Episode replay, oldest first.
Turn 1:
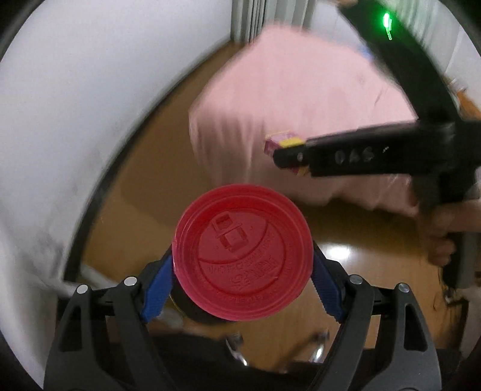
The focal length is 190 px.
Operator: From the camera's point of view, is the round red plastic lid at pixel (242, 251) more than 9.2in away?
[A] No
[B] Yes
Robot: [A] No
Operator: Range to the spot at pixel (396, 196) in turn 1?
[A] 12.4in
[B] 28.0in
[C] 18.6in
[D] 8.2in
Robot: [C] 18.6in
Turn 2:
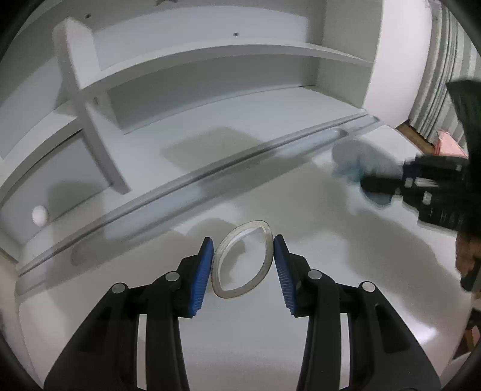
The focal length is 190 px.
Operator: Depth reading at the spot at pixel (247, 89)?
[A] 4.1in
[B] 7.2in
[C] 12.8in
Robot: [C] 12.8in
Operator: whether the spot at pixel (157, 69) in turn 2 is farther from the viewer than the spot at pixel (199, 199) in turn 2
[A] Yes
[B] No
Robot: [B] No
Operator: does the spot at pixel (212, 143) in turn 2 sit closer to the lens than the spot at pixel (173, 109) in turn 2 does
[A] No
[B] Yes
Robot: [B] Yes
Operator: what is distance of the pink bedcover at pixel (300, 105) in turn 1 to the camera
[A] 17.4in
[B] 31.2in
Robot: [A] 17.4in
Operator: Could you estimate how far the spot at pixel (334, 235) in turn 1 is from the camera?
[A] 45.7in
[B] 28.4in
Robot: [B] 28.4in
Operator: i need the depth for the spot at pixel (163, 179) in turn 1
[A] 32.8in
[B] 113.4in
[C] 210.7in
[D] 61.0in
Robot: [A] 32.8in
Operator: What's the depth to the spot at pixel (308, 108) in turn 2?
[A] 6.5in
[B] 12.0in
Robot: [B] 12.0in
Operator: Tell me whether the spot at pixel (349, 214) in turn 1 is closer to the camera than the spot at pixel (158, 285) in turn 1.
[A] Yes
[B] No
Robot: [B] No
